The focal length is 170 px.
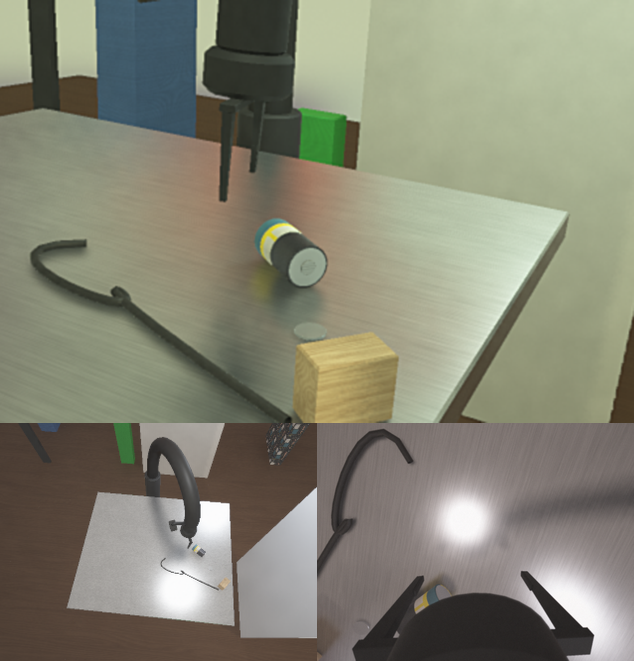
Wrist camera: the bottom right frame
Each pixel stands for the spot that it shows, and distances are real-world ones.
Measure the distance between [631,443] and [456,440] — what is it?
0.177 m

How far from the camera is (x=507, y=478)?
0.578ft

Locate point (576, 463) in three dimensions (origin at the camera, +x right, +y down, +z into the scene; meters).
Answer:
(0.105, -0.082, 0.173)

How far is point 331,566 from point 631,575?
1.189 feet

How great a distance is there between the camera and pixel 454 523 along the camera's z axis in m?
0.187

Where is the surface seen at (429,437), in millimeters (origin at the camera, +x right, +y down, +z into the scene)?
(-45, -105, 166)

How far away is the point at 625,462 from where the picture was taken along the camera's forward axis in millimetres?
173

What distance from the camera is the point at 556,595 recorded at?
210mm

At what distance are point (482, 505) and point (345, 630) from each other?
0.785 ft

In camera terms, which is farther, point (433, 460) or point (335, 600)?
point (335, 600)

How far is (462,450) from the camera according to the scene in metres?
0.169

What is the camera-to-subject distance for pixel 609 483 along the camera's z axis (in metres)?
0.178

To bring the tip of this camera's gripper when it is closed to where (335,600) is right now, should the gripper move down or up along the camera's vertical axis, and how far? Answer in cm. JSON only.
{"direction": "down", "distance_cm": 4.2}

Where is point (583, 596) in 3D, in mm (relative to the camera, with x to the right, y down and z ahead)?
(136, 69, 210)

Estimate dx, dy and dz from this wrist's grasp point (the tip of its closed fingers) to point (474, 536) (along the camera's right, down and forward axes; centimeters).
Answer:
(0.1, -3.7, 3.8)

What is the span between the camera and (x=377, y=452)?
0.169m

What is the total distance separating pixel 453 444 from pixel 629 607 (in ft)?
0.947

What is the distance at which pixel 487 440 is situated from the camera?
0.549ft

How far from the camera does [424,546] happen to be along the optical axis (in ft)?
0.634

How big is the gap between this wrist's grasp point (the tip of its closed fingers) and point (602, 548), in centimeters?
15.9

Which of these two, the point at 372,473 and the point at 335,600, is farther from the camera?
the point at 335,600

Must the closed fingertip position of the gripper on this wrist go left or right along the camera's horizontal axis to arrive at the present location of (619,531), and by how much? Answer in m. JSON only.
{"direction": "right", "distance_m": 0.168}

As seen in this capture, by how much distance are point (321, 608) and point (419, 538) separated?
0.519 ft

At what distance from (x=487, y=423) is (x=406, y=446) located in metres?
0.084
